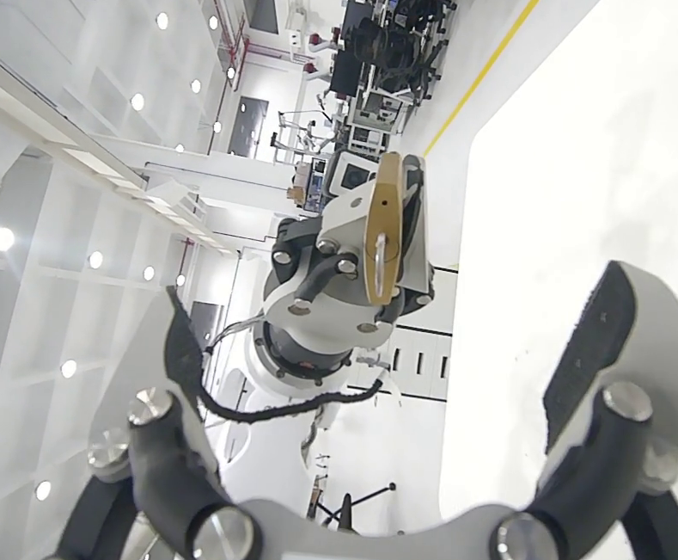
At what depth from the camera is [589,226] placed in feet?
1.122

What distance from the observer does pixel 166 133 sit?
16.892 feet

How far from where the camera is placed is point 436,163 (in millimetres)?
3570

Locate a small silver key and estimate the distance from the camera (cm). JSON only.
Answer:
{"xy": [380, 254], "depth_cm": 14.8}

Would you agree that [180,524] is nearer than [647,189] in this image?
Yes

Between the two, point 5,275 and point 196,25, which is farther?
point 196,25

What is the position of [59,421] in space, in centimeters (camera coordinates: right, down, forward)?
(-279.0, 141.1, 417.4)

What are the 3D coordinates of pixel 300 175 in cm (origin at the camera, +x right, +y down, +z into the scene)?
(-40.9, -121.2, 471.5)

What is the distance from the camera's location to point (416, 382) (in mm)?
2119

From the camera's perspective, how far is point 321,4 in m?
5.019

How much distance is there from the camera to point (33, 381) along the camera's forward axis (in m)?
3.759

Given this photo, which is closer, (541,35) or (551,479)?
(551,479)

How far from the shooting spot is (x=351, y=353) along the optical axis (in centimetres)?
28.8

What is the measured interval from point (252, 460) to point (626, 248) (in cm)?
31.4

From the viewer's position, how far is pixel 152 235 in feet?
18.122

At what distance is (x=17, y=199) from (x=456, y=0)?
14.593 ft

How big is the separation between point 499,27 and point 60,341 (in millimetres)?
4620

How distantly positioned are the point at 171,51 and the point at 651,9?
568.6 centimetres
